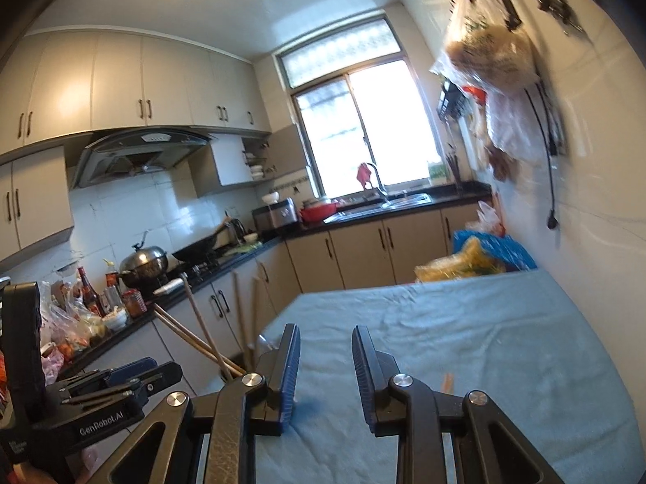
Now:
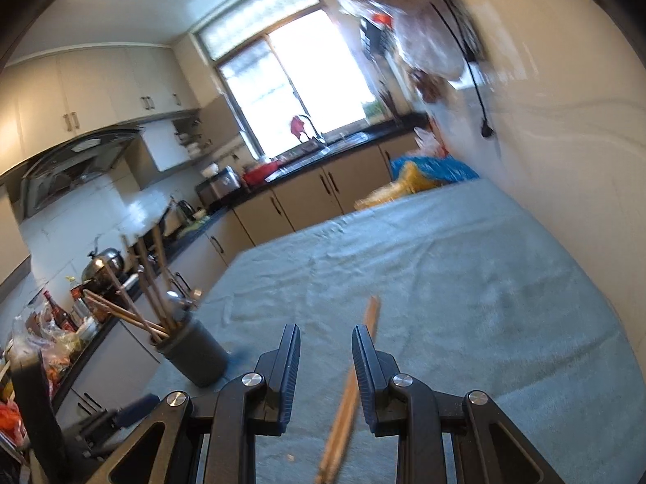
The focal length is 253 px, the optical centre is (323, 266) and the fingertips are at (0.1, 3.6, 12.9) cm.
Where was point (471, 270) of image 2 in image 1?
[531, 362]
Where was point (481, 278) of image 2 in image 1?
[538, 370]
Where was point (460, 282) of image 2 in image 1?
[521, 371]
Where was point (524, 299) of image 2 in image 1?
[569, 391]
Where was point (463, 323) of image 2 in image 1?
[521, 407]
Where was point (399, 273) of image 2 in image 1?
[470, 354]
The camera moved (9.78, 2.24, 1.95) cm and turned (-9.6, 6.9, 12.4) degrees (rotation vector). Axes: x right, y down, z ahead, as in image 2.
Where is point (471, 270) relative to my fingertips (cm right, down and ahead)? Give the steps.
Match in image 1: (531, 362)
Lens distortion: too large to triangulate
Estimated depth ≈ 28.5 cm
Right of the camera ≈ 18.9 cm
Down from the camera ≈ 0.6 cm
From the fingertips = (right, down, depth) - fingertips = (18.9, 0.6, 28.5) - (0.1, 3.6, 12.9) = (18.8, -3.0, 15.6) cm
Between the fingers? no
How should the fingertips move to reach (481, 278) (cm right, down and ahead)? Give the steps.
Match in image 1: (538, 370)
Lens distortion: too large to triangulate
Estimated depth ≈ 26.6 cm
Right of the camera ≈ 19.3 cm
Down from the camera ≈ 1.5 cm
From the fingertips = (right, down, depth) - fingertips = (19.3, 1.5, 26.6) - (0.1, 3.6, 12.9) = (19.2, -2.1, 13.7) cm
Between the fingers? no
